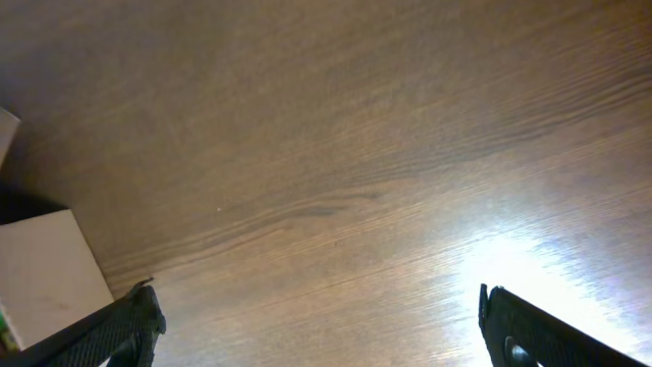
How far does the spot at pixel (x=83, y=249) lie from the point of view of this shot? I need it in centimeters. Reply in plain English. Roughly 36.4 cm.
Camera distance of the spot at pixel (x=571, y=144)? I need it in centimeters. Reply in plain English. 30.4 cm or so.
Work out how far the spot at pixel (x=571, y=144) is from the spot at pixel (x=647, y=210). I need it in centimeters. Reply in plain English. It comes to 9.5 cm.
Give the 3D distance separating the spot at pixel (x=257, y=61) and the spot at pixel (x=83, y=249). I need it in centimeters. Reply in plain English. About 28.3 cm apart.
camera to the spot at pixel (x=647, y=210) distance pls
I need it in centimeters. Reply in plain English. Around 30.6 cm.
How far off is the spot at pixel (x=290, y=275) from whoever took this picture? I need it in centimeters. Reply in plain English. Around 35.1 cm.
